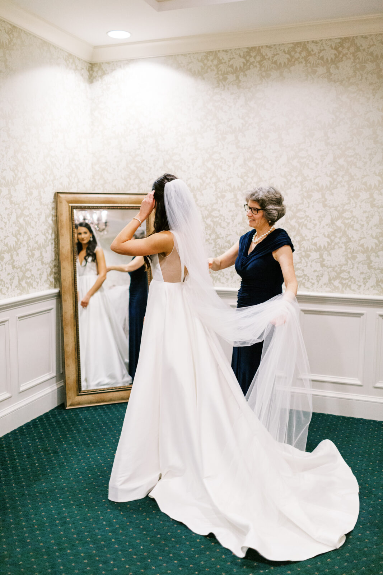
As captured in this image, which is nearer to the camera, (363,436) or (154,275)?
(154,275)

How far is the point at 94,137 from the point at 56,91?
57 cm

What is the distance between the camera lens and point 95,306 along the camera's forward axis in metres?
3.96

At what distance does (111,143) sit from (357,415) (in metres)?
3.07

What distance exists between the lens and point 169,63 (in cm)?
400

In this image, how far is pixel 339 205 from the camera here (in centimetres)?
369

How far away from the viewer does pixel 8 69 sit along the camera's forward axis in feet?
10.8

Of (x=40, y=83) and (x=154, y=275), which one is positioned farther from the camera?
(x=40, y=83)

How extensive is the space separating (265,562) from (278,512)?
210 mm

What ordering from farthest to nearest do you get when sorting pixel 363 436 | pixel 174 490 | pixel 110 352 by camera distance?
pixel 110 352
pixel 363 436
pixel 174 490

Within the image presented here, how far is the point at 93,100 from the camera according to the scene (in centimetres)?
427

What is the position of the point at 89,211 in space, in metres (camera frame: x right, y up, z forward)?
(-0.82, 0.61, 3.89)

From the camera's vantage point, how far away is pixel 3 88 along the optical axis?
326cm

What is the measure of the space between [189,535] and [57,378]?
6.86 feet

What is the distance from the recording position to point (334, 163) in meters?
3.67

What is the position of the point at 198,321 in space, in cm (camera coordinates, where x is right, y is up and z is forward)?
(4, -18, 259)

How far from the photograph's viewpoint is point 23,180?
351 cm

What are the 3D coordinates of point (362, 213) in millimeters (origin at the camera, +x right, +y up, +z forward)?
(1291, 560, 3637)

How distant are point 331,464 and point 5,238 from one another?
8.41 feet

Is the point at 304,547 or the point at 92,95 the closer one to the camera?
the point at 304,547

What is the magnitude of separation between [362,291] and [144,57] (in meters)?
2.64

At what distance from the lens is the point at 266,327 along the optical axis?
2.55 meters

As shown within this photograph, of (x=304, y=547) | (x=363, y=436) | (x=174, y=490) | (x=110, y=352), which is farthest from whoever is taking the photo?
(x=110, y=352)
